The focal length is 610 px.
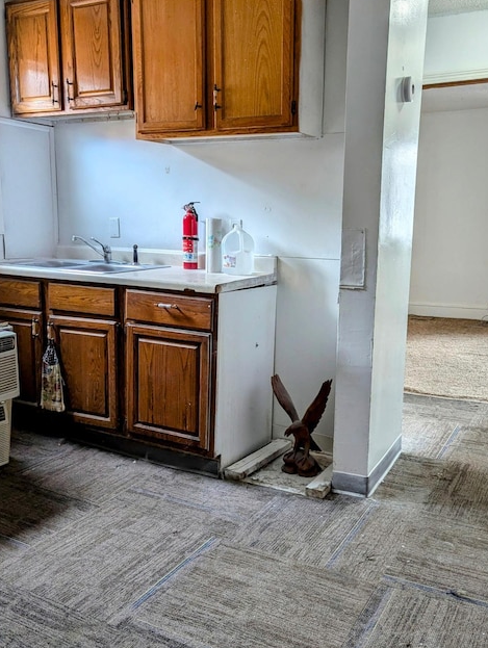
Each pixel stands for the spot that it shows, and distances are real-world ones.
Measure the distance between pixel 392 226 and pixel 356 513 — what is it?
123 cm

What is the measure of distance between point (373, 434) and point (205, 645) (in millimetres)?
1231

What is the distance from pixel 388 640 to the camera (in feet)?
5.69

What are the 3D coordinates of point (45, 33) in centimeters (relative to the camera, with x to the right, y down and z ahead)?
(-108, -158, 342)

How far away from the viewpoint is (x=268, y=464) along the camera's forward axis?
3019mm

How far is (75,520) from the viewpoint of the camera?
95.8 inches

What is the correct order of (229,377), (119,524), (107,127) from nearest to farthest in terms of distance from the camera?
(119,524), (229,377), (107,127)

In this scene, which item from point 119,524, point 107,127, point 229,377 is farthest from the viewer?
point 107,127

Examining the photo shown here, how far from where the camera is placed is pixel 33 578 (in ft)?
6.67

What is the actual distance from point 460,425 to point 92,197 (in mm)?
2594

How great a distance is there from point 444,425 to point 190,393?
1640 millimetres

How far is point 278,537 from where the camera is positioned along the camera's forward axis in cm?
230

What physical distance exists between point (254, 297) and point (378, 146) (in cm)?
94

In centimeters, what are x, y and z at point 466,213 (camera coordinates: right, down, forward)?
(247, -122, 673)

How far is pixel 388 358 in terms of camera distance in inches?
110

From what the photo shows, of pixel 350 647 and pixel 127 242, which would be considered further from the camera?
pixel 127 242

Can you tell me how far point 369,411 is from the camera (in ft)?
8.46

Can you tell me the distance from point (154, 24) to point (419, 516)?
259 cm

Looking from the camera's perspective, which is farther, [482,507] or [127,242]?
[127,242]

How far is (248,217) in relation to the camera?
3.26 metres

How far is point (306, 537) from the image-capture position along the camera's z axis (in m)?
2.30

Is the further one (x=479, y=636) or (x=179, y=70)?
(x=179, y=70)

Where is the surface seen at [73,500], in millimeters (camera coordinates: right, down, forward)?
(-718, 746, 2608)
